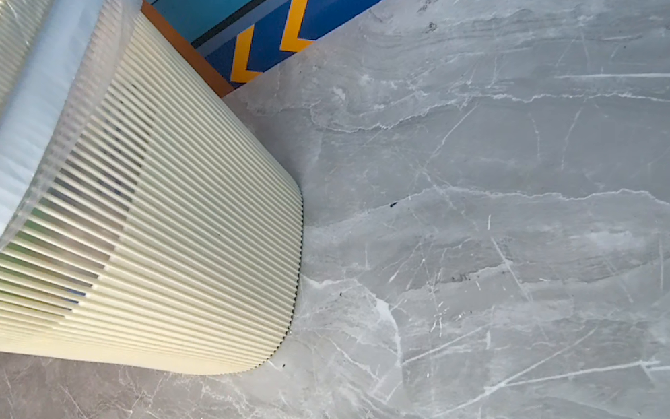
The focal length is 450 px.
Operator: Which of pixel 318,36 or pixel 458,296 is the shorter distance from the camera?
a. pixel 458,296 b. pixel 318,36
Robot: a
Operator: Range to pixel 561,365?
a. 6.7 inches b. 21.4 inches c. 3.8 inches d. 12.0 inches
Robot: d
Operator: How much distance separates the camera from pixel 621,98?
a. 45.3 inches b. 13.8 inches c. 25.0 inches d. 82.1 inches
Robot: b
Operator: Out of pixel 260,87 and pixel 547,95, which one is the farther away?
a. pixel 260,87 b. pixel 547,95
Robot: a
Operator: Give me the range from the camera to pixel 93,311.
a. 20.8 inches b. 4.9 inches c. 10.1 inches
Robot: c
